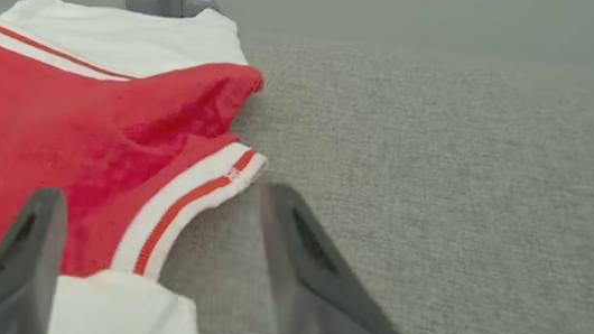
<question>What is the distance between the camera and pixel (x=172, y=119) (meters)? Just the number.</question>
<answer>0.191</answer>
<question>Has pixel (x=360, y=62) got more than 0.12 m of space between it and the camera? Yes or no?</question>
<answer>yes</answer>
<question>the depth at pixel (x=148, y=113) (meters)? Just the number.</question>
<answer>0.187</answer>
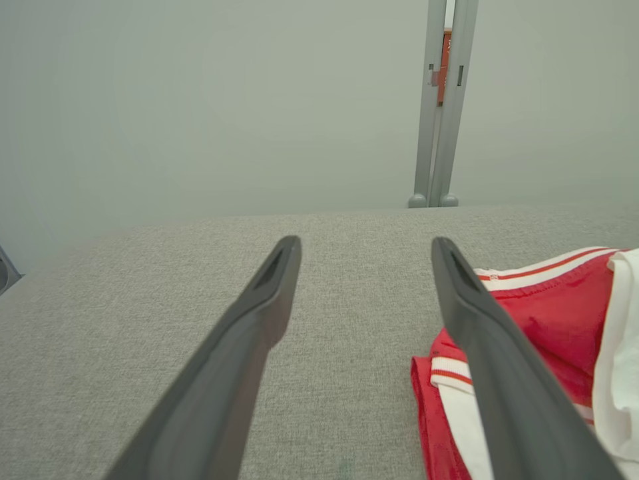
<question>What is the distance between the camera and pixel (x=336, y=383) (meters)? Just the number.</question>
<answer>0.205</answer>
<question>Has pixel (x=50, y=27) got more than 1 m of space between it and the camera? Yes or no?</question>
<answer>no</answer>
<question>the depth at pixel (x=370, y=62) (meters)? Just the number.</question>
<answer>0.559</answer>
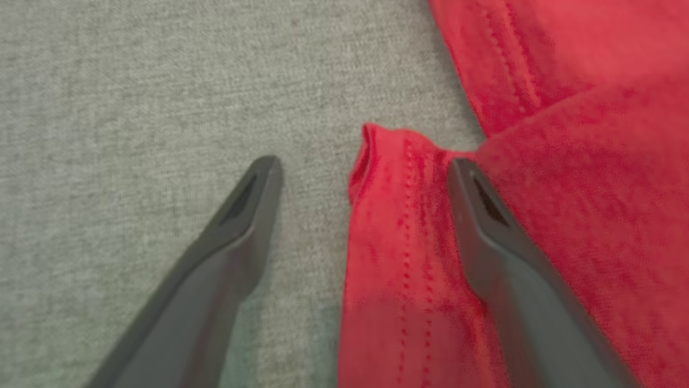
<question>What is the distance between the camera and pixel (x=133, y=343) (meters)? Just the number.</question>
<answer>0.064</answer>
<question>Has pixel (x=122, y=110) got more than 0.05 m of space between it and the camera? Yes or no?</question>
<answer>yes</answer>
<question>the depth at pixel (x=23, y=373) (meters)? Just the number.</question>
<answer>0.088</answer>
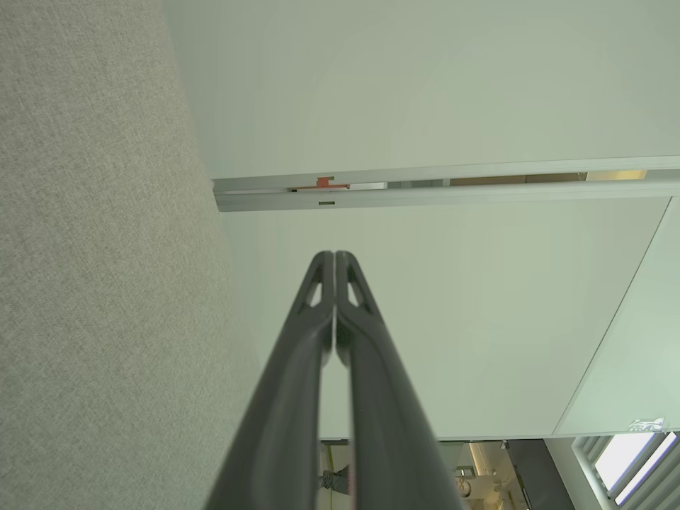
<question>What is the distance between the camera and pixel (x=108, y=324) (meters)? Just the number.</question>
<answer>0.222</answer>
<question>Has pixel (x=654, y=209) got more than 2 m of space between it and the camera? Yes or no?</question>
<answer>no</answer>
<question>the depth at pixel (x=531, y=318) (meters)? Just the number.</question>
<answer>0.941</answer>
